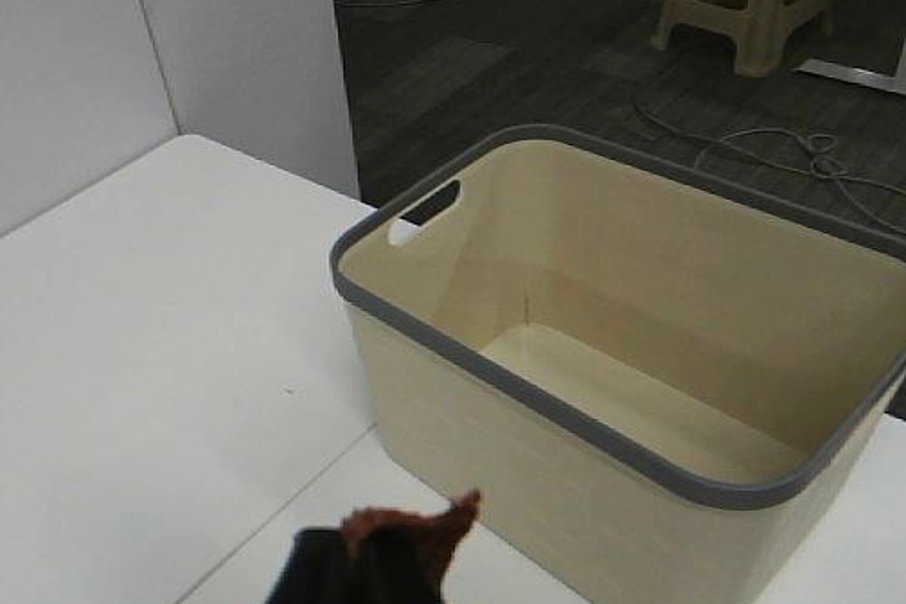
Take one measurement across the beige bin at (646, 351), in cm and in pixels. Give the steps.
Physical size ≈ 30.1 cm
Opposite edges: (483, 512), (720, 182)
Size in pixels = √((720 − 483)² + (512 − 182)²) = 406 px
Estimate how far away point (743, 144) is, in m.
2.358
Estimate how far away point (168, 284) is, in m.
1.005
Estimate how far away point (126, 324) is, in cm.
96.4
